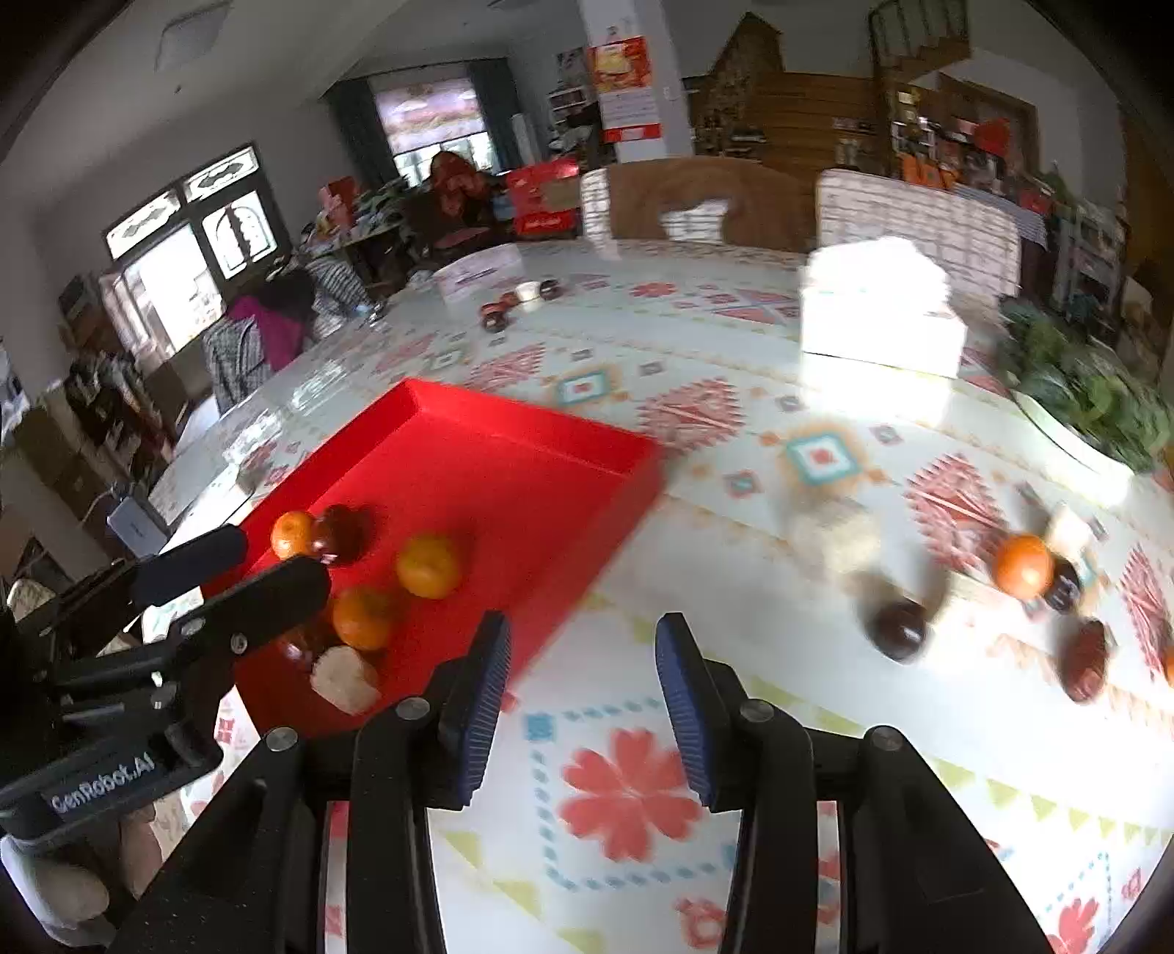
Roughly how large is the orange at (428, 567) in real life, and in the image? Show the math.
True size ≈ 3.1 cm
Opposite edges: (428, 535), (428, 598)
Size in pixels = 598 - 535 = 63 px
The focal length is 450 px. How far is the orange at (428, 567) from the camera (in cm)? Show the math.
Depth = focal length * true size / size in pixels = 450 * 3.1 / 63 = 22.1 cm
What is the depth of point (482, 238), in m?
2.937
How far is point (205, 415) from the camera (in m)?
2.940
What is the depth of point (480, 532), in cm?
25.1
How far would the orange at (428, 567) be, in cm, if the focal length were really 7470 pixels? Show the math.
Depth = focal length * true size / size in pixels = 7470 * 3.1 / 63 = 367.6 cm
